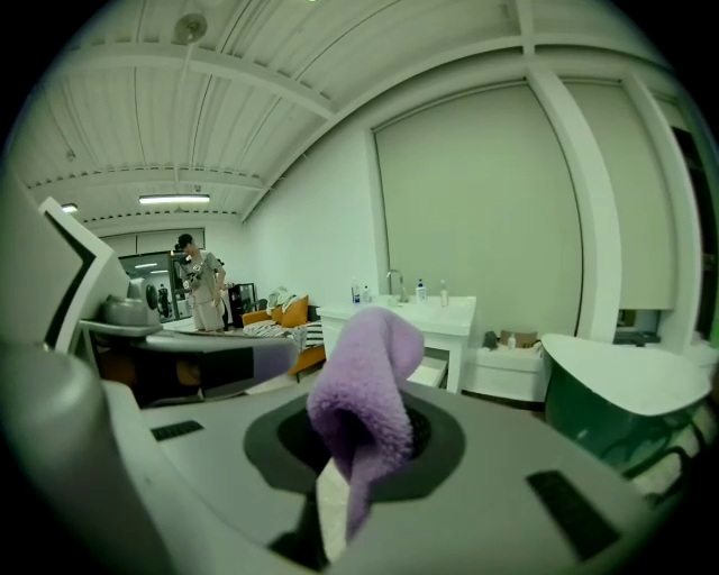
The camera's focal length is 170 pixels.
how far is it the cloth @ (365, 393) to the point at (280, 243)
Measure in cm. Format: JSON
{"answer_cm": 293}
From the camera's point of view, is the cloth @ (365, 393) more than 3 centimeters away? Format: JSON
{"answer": true}
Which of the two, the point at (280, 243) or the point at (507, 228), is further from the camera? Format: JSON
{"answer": "point at (280, 243)"}
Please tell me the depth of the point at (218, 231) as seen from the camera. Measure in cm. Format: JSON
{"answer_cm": 337}
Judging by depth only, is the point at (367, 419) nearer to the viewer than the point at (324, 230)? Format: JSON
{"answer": true}
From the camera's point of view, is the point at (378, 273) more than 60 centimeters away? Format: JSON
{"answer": true}
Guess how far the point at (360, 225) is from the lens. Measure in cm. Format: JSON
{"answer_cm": 150}
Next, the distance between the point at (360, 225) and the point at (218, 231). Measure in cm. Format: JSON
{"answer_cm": 407}
